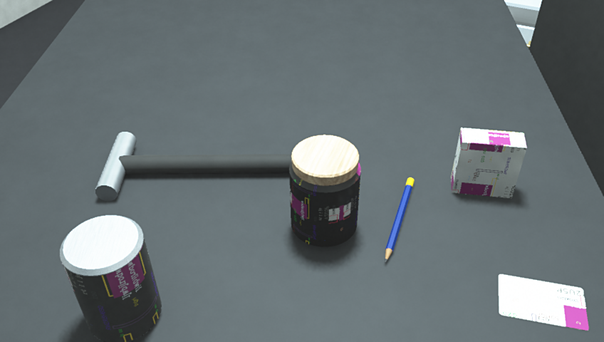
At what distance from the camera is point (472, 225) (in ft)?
2.281

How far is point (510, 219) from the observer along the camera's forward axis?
27.67 inches

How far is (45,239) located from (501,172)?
54.5 centimetres

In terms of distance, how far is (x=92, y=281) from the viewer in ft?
1.680

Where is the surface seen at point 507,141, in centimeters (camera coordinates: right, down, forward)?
(24.0, -3.5, 68.6)

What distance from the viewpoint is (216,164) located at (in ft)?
2.477

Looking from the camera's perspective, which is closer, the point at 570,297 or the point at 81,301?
the point at 81,301

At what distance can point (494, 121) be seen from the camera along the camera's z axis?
0.856 metres

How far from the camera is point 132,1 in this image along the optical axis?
1.185 m

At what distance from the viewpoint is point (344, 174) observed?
60.6cm

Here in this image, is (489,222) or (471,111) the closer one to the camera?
(489,222)

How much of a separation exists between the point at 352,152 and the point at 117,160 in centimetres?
31.7

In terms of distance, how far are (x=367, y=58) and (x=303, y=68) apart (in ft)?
0.369

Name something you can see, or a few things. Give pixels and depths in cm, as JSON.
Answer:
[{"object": "pencil", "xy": [399, 218], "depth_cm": 69.4}, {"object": "box", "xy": [487, 162], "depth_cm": 70.0}]

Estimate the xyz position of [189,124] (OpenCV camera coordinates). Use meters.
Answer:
(-0.165, -0.068, 0.859)

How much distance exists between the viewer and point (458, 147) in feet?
2.346

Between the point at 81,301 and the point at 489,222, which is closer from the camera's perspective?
the point at 81,301

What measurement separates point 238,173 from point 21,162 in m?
0.299
